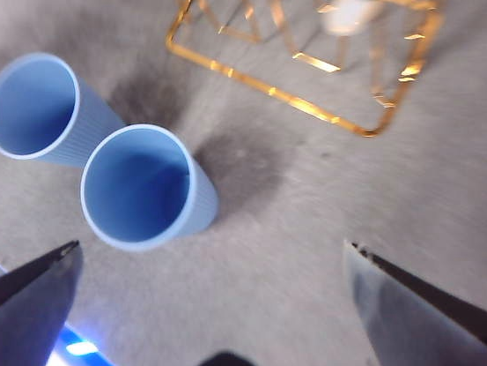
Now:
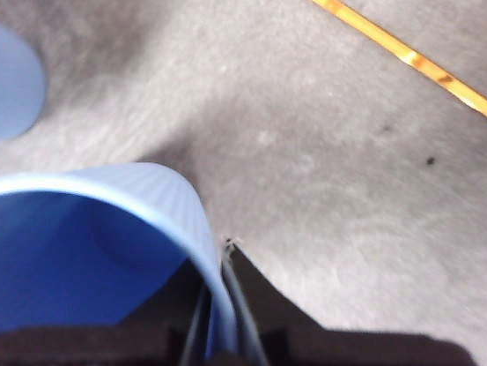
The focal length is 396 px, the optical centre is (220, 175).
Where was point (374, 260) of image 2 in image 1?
[304, 211]
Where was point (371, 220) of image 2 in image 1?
[299, 189]
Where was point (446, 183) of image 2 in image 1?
[334, 165]
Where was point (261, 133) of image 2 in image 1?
[238, 151]
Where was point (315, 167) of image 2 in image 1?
[267, 165]
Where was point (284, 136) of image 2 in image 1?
[249, 151]
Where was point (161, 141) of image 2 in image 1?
hidden
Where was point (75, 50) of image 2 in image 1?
[146, 122]
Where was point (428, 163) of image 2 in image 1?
[324, 156]
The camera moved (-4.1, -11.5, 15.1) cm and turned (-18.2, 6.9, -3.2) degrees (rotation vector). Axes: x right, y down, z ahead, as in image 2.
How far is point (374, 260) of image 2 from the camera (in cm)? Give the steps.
Match in image 1: (304, 211)
Lens distortion: small
With the camera's turn undone = (304, 211) rotated by (18.2, -6.9, 3.2) degrees = (257, 87)
Shift in y = 87 − 260 = -173 px
Pixels from centre = 87 − 175 = -88 px
Depth = (focal length × move down − pixels from centre × move ahead) ÷ shift = (396 × (-11.5) − (-88) × 15.1) ÷ (-173) = (-4554 − (-1328.8)) ÷ (-173) = -3225.2 ÷ (-173) = 18.6 cm
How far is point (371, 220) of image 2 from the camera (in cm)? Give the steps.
Match in image 1: (299, 189)
Lens distortion: small
With the camera's turn undone = (299, 189) rotated by (18.2, -6.9, 3.2) degrees = (255, 64)
Shift in y = 64 − 220 = -156 px
Pixels from centre = 64 − 175 = -111 px
Depth = (focal length × move down − pixels from centre × move ahead) ÷ shift = (396 × (-11.5) − (-111) × 15.1) ÷ (-156) = (-4554 − (-1676.1)) ÷ (-156) = -2877.9 ÷ (-156) = 18.4 cm
